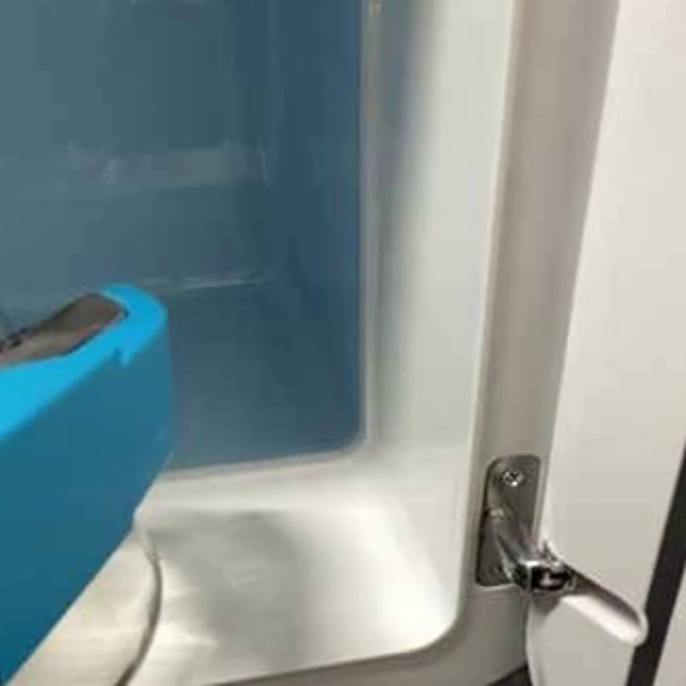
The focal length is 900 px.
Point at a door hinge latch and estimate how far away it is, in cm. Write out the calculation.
Position in the image: (516, 558)
Endpoints: (526, 456), (526, 591)
Apparent size = 591 − 456 = 135 px
Actual size ≈ 2.8 cm
Distance from the camera = focal length × actual size / apparent size = 900 × 2.8 / 135 = 18.7 cm
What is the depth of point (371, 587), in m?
0.229
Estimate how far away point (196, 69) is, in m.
0.318
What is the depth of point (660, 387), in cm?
15.0
